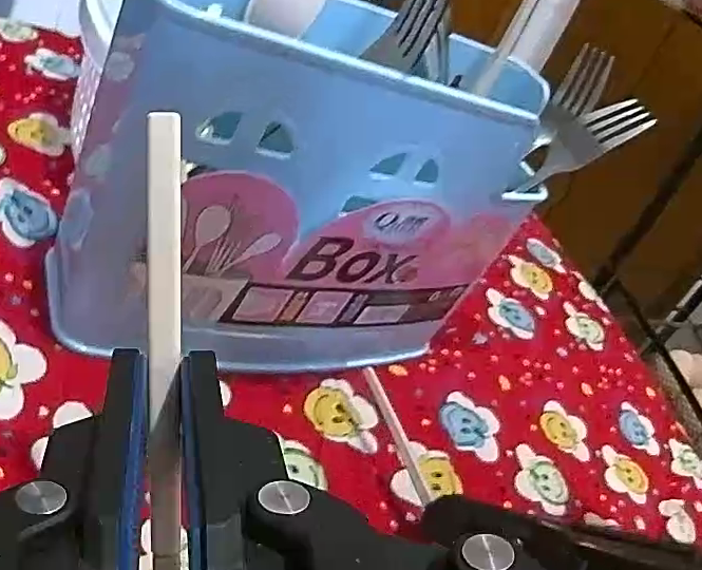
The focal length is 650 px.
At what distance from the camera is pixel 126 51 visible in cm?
17.6

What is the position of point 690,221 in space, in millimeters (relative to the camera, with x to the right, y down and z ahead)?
(519, -74, 884)

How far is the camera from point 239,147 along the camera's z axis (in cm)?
19.0

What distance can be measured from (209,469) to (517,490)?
241 mm

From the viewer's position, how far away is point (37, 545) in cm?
7.2

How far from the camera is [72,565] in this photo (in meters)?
0.073

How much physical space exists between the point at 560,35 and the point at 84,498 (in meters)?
1.562

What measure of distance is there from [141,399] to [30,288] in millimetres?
160

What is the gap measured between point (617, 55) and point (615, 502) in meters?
1.075

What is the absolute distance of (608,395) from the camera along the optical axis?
400 millimetres

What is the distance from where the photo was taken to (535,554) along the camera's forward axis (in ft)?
0.630

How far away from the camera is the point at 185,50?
16.3 centimetres

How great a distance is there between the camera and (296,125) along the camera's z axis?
0.625 ft

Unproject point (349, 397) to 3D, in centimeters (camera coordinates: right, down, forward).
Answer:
(0.1, 5.0, 29.1)

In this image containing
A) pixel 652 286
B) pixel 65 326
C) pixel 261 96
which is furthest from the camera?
pixel 652 286

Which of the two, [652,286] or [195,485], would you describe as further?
[652,286]

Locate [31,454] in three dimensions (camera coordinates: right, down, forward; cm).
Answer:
(-10.2, 5.9, 19.3)

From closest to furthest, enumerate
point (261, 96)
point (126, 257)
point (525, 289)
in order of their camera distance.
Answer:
point (261, 96) → point (126, 257) → point (525, 289)

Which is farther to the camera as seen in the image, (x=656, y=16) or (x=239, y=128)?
(x=656, y=16)

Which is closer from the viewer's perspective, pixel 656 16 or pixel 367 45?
pixel 367 45

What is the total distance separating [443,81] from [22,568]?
253mm

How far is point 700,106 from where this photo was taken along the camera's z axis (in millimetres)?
938

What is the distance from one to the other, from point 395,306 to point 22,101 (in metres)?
0.237
